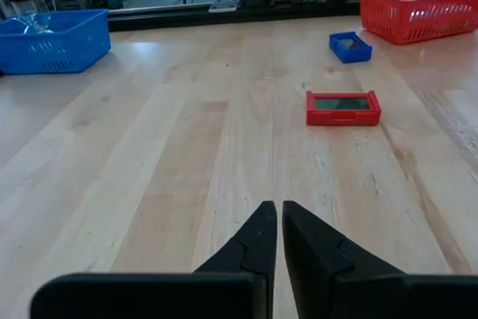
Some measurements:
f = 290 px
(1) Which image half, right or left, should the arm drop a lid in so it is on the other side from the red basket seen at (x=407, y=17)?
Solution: left
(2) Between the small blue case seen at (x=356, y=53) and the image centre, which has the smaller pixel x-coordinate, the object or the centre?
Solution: the centre
